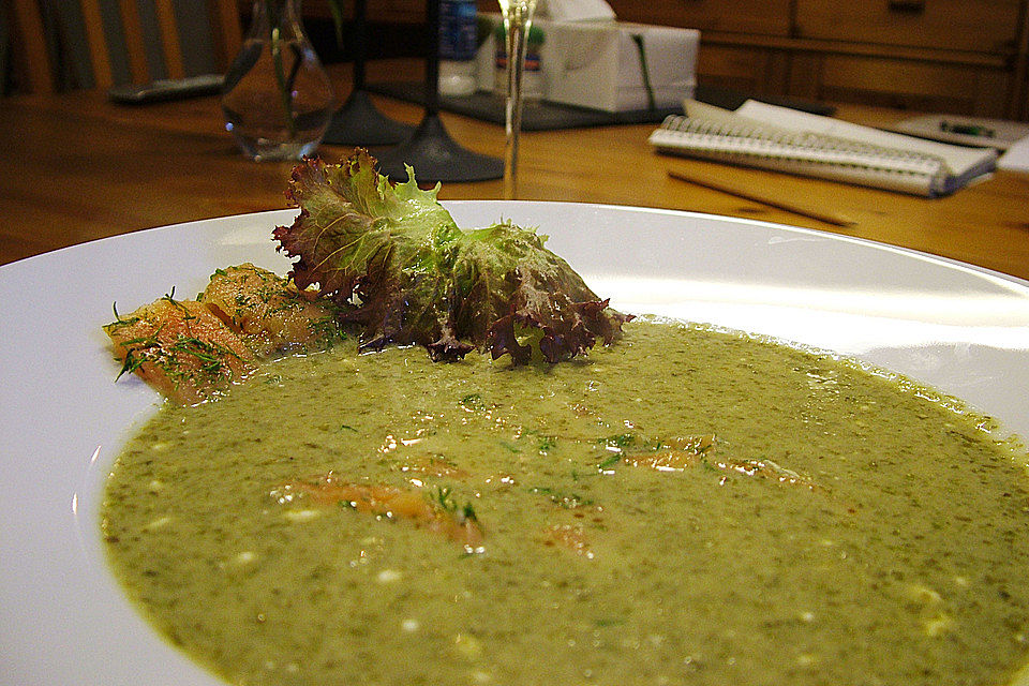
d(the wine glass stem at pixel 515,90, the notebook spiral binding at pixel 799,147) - 0.223m.
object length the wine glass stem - 0.102m.
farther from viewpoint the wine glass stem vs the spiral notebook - The spiral notebook.
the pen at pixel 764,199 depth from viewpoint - 0.802m.
